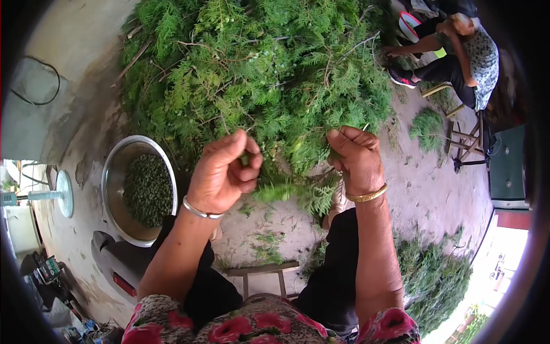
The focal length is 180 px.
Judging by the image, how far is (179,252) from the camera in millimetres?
201

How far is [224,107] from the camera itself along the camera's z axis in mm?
593

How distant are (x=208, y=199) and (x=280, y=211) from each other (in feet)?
1.70

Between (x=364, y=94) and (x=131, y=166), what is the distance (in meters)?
1.12

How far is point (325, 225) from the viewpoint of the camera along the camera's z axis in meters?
0.65

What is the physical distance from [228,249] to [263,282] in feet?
0.71

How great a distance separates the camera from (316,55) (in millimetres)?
430

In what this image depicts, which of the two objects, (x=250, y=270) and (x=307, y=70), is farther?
(x=250, y=270)

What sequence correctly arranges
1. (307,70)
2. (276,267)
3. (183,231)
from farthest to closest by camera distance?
(276,267) > (307,70) > (183,231)

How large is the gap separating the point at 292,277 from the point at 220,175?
69.1 cm

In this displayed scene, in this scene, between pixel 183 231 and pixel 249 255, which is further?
pixel 249 255

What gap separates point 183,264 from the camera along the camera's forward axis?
0.669ft

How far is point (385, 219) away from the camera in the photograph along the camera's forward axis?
0.646ft

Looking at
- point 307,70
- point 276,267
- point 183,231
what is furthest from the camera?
point 276,267

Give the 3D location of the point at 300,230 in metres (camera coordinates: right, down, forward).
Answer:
(0.138, 0.270, 0.688)

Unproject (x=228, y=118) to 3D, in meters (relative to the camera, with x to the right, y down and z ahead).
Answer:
(-0.146, -0.174, 0.631)

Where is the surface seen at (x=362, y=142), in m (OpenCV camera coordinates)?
(0.130, -0.031, 0.214)

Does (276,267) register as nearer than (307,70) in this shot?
No

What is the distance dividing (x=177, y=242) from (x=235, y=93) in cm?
48.1

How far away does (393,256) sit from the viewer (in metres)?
0.19

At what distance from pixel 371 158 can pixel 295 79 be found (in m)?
0.48

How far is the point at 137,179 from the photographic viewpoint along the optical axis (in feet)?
2.18

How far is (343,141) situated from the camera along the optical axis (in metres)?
0.21
